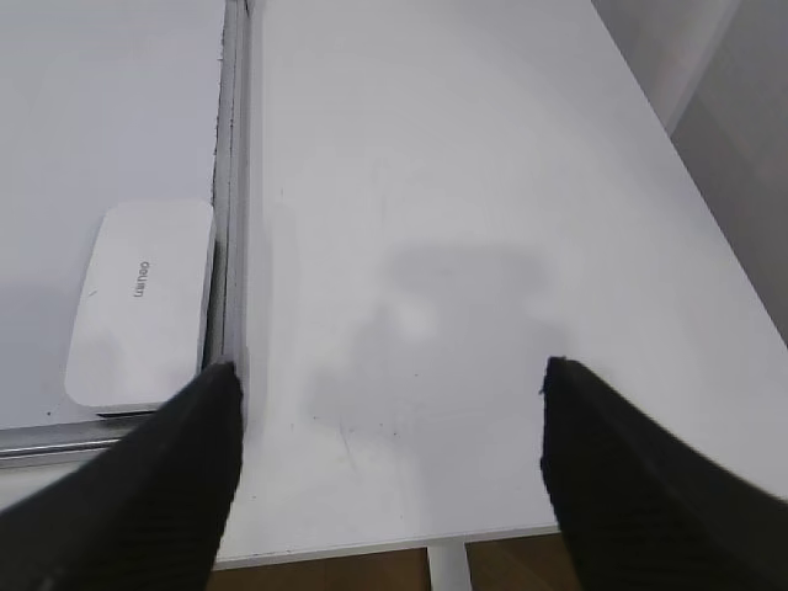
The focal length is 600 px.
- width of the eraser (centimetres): 6.4
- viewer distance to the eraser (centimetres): 30.9
